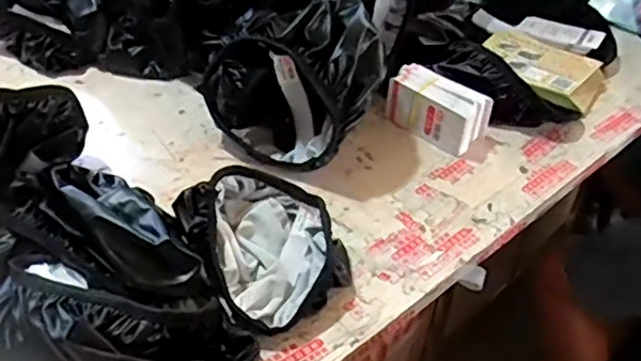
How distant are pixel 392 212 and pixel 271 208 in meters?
0.131

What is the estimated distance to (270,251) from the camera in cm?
57.4

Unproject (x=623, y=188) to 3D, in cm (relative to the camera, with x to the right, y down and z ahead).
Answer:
(54.1, 1.4, 116.0)

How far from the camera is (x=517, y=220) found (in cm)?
65.3

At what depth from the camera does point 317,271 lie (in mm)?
548

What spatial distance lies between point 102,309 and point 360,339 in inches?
8.02

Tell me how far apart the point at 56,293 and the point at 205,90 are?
0.295 meters

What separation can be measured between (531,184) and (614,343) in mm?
893

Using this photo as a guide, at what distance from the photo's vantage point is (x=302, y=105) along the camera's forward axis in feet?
2.172

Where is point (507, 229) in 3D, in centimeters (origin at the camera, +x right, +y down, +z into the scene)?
(18.5, 4.8, 64.0)

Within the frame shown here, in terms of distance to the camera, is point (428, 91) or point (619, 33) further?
point (619, 33)

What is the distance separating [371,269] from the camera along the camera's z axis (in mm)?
591

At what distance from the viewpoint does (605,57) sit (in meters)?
0.849

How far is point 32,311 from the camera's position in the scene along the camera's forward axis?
0.462 m

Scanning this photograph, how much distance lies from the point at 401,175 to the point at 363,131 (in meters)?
0.084

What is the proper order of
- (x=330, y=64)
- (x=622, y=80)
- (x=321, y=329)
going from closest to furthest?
(x=321, y=329) → (x=330, y=64) → (x=622, y=80)

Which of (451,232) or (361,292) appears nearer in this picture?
(361,292)

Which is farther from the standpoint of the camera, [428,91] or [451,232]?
[428,91]

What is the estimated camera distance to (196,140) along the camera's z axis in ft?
2.390

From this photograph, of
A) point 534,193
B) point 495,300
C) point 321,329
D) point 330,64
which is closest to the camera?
point 321,329

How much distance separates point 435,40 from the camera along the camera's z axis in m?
0.803

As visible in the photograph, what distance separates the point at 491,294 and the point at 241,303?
41.00 inches

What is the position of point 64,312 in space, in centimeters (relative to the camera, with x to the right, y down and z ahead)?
(-17.9, 9.2, 45.5)
